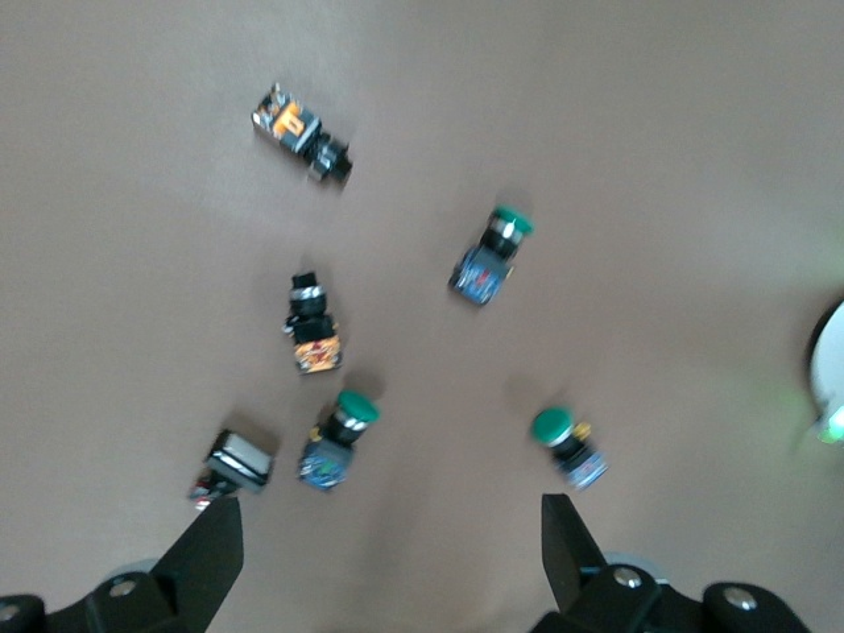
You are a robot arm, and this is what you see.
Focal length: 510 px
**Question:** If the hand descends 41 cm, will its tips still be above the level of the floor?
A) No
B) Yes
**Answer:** A)

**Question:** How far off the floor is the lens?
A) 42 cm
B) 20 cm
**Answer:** A)

